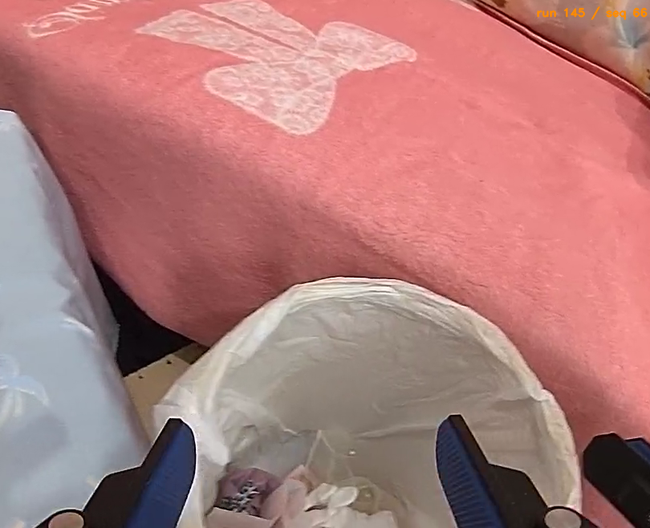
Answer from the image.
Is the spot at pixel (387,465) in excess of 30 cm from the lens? Yes.
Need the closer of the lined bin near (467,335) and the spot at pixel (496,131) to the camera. The lined bin near (467,335).
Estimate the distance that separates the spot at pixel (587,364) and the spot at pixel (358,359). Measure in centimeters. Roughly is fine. 17 cm.
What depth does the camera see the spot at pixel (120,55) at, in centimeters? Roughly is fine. 37 cm.
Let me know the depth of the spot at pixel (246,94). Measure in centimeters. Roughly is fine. 38 cm.
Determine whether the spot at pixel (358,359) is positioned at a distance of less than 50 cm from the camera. Yes.
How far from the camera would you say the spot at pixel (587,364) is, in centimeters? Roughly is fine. 31 cm.
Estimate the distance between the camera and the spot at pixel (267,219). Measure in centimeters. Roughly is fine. 36 cm.
